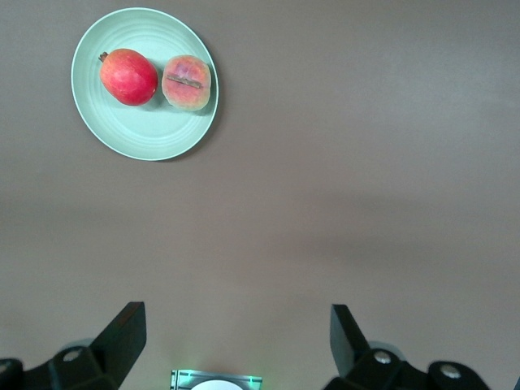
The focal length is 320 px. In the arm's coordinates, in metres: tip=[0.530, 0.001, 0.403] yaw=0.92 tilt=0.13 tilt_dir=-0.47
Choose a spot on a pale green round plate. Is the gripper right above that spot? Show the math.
Pale green round plate: pixel (152, 130)
Spot straight below the gripper: (247, 174)
Error right in the picture: about -0.159 m
Error up in the picture: about 0.078 m
Picture right, in the arm's axes = (cos(yaw), sin(yaw)) = (cos(0.92), sin(0.92)) = (0.606, 0.796)
Picture up, in the arm's axes = (-sin(yaw), cos(yaw)) = (-0.796, 0.606)
Move = error right * picture right + error up * picture up = -0.159 * (0.606, 0.796) + 0.078 * (-0.796, 0.606) = (-0.158, -0.079) m
Goal = tip + move = (0.530, 0.001) + (-0.158, -0.079) = (0.372, -0.078) m
Length of the move = sqrt((-0.158)^2 + (-0.079)^2) = 0.177 m
Lined up (within 0.02 m)? 0.177 >= 0.02, so no
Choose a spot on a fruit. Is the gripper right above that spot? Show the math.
Fruit: pixel (128, 76)
Spot straight below the gripper: (247, 174)
Error right in the picture: about -0.164 m
Error up in the picture: about 0.156 m
Picture right, in the arm's axes = (cos(yaw), sin(yaw)) = (cos(0.92), sin(0.92)) = (0.606, 0.796)
Picture up, in the arm's axes = (-sin(yaw), cos(yaw)) = (-0.796, 0.606)
Move = error right * picture right + error up * picture up = -0.164 * (0.606, 0.796) + 0.156 * (-0.796, 0.606) = (-0.224, -0.036) m
Goal = tip + move = (0.530, 0.001) + (-0.224, -0.036) = (0.306, -0.035) m
Length of the move = sqrt((-0.224)^2 + (-0.036)^2) = 0.227 m
Lined up (within 0.02 m)? 0.227 >= 0.02, so no
